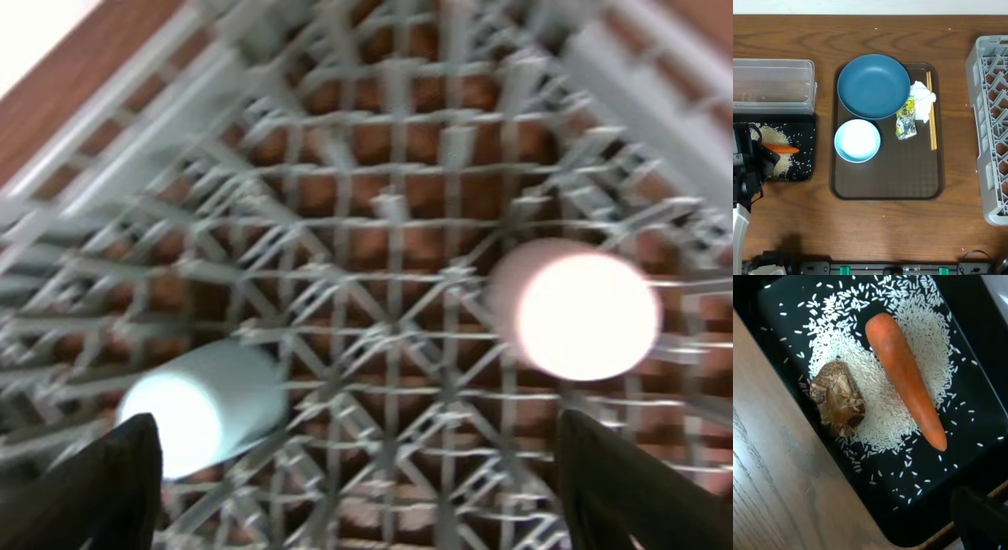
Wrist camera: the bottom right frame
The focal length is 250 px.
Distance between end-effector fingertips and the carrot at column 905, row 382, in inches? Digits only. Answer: 6
